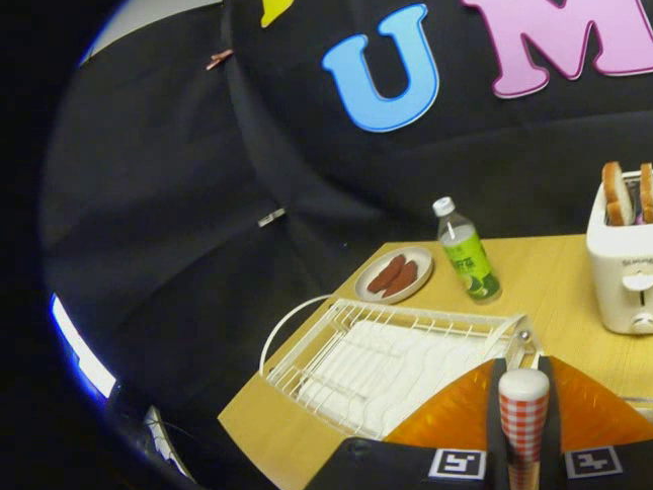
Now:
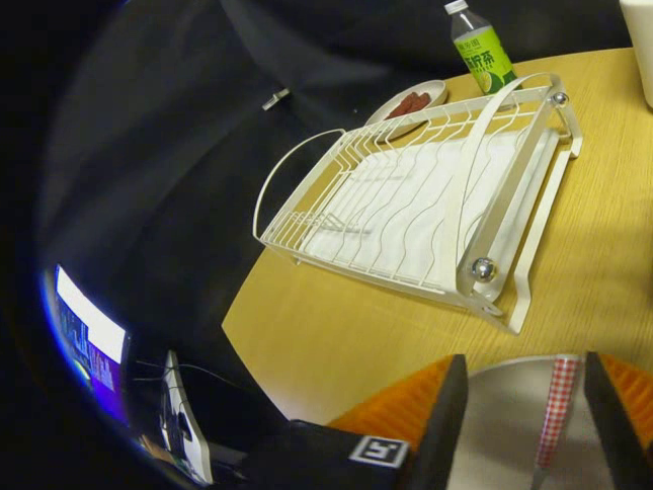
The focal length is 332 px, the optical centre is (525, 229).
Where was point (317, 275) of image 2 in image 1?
[315, 418]
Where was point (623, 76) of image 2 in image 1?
[588, 274]
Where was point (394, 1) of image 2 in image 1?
[388, 149]
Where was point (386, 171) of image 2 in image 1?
[376, 342]
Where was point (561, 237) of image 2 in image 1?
hidden
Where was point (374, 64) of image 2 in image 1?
[366, 204]
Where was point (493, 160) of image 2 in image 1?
[471, 360]
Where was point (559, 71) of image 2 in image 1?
[533, 257]
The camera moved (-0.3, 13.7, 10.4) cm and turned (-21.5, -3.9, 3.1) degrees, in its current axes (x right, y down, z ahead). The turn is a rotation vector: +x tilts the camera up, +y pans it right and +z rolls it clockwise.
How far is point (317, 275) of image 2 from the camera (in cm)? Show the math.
Same point in image 1: (315, 418)
Lens distortion: too large to triangulate
Depth ~ 40.2 cm
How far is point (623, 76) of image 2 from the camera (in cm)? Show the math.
Same point in image 1: (588, 274)
Lens distortion: too large to triangulate
Depth ~ 43.0 cm
